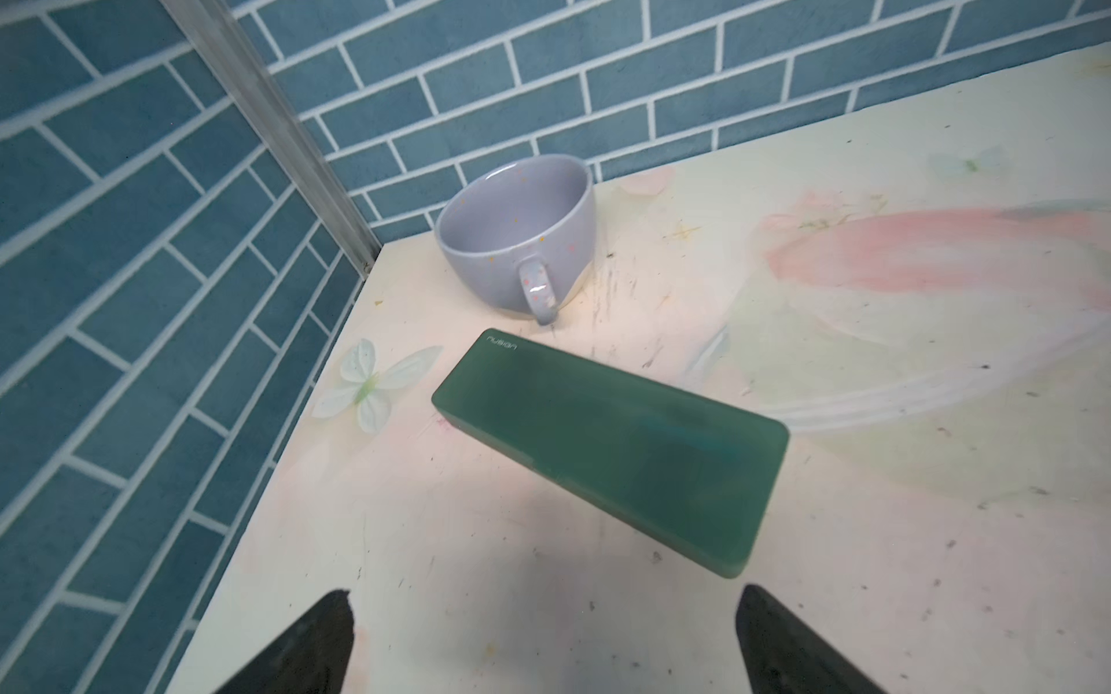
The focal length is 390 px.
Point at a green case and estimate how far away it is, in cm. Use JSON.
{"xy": [665, 456], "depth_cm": 19.9}
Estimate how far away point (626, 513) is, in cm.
18.7
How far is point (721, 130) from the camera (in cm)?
39.7
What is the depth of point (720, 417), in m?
0.20
